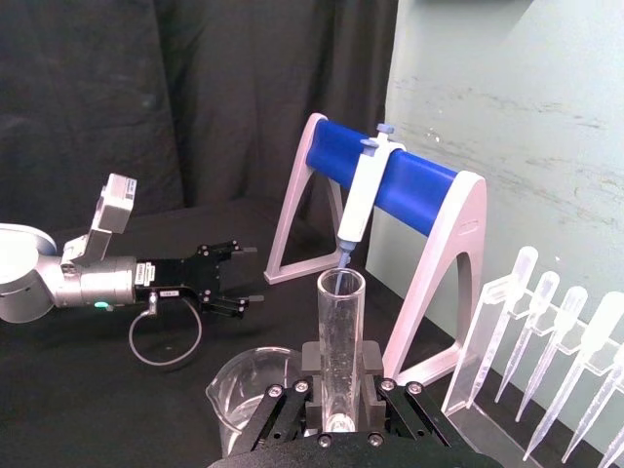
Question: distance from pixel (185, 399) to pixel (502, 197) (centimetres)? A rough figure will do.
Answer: 66 centimetres

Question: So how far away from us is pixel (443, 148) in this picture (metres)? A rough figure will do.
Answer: 0.85 metres

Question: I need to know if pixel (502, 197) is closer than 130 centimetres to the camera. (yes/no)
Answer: yes

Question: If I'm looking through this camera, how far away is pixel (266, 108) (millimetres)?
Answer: 853 millimetres

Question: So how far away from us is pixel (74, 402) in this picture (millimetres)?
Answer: 428 millimetres

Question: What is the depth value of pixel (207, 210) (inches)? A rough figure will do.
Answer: 34 inches

